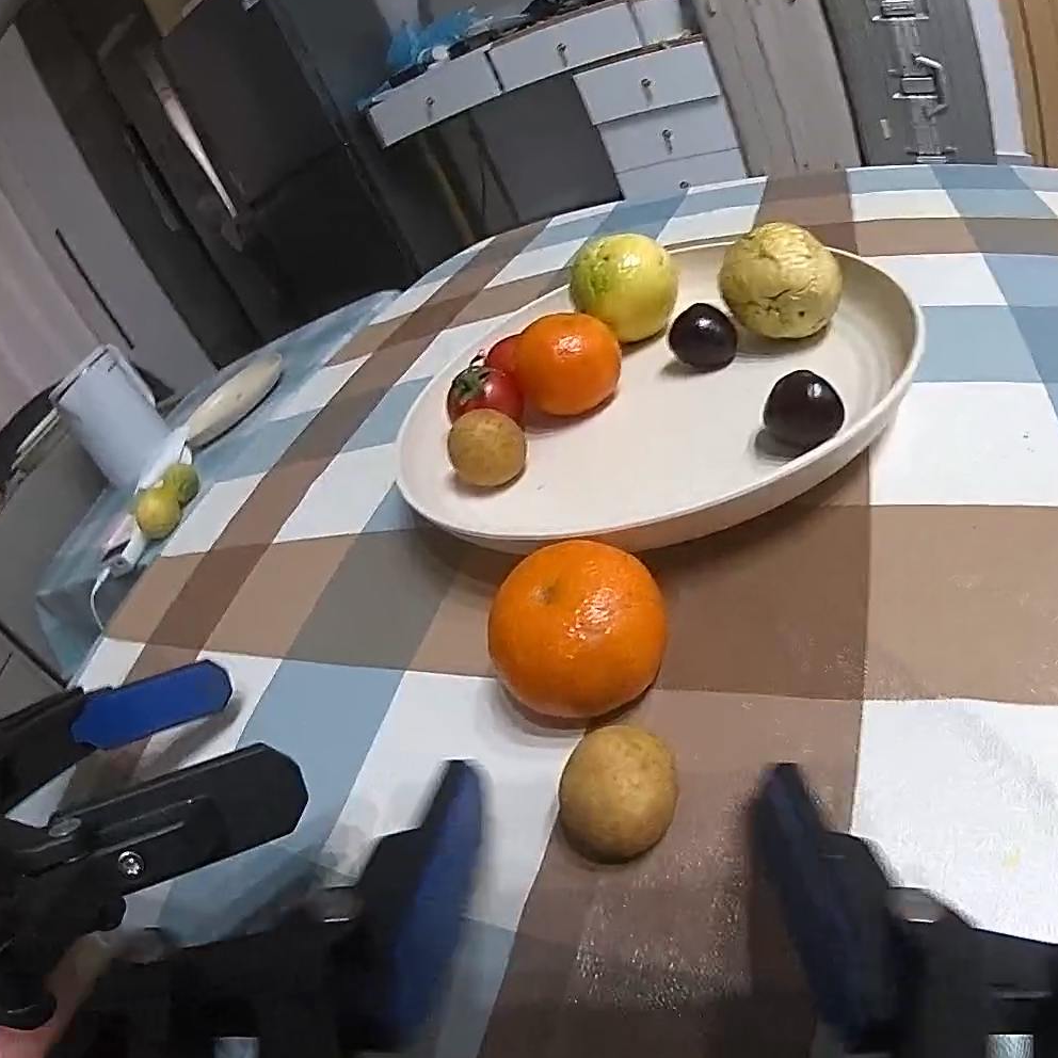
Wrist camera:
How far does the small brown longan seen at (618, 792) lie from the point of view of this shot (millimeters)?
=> 120 mm, roughly.
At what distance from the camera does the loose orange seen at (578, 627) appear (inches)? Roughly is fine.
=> Depth: 5 in.
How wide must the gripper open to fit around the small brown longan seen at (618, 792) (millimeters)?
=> It measures about 24 mm.
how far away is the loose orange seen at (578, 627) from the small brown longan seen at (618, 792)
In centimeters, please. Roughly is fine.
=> Approximately 4 cm.
